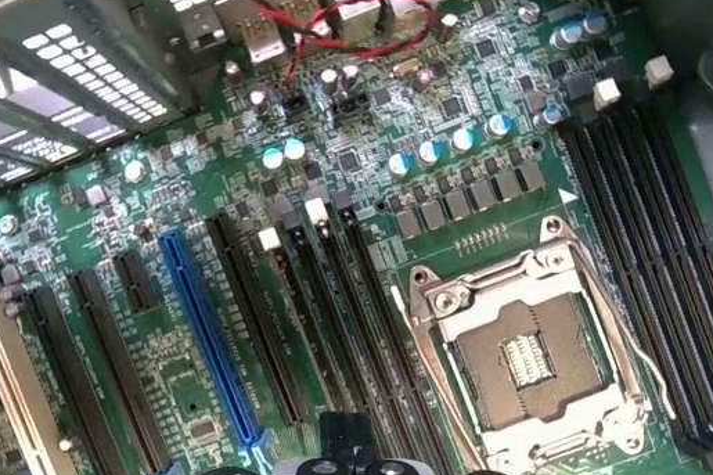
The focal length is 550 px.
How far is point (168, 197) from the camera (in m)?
0.225
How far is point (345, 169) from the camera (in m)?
0.220
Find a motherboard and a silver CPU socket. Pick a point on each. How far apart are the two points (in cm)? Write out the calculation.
Motherboard: pixel (208, 187), depth ≈ 22.4 cm
Silver CPU socket: pixel (530, 353), depth ≈ 21.9 cm
Difference in the image plane ≈ 14.7 cm
Depth difference = 22.4 - 21.9 = 0.5 cm
Total distance = √(difference in the image plane² + depth difference²) = √(14.7² + 0.5²) = 14.7 cm
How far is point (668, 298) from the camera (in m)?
0.213
